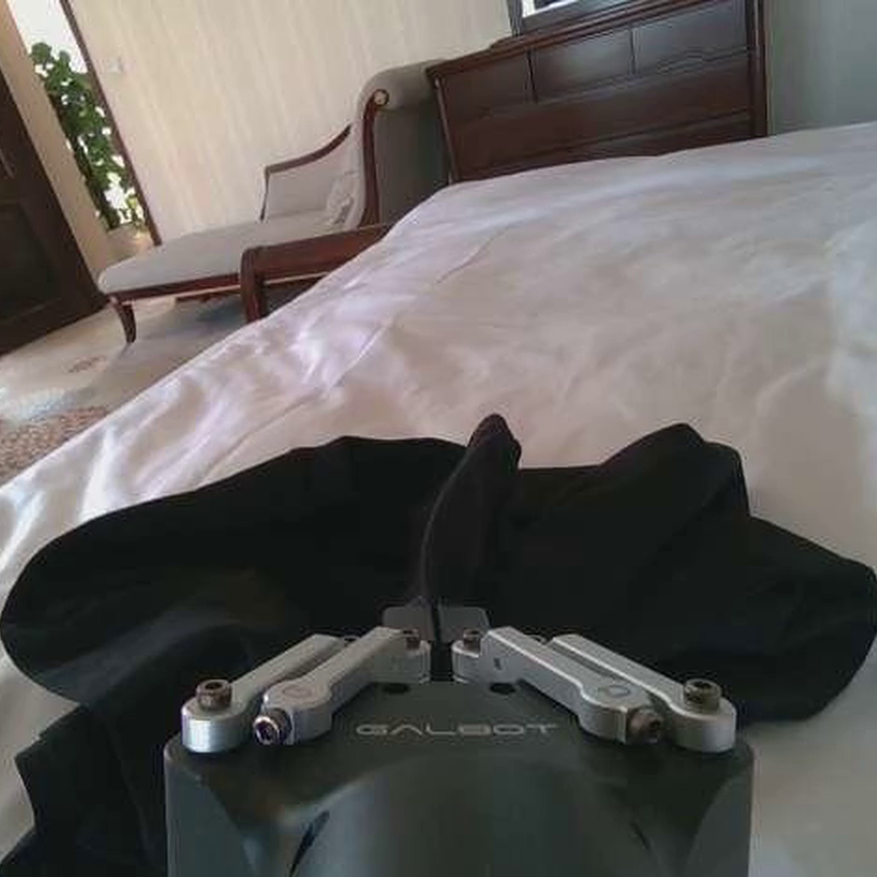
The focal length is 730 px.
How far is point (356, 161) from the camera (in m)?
2.862
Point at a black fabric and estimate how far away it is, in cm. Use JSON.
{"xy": [641, 553], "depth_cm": 30.8}
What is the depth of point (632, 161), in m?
1.194
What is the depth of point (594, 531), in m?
0.314
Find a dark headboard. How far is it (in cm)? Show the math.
Position in the image: (641, 75)
Endpoints: (440, 104), (765, 61)
Size in pixels = sqrt((765 - 440)**2 + (104 - 61)**2) = 328 px
Actual size ~ 112.3 cm
Distance = focal length * actual size / size in pixels = 730 * 112.3 / 328 = 249.9 cm
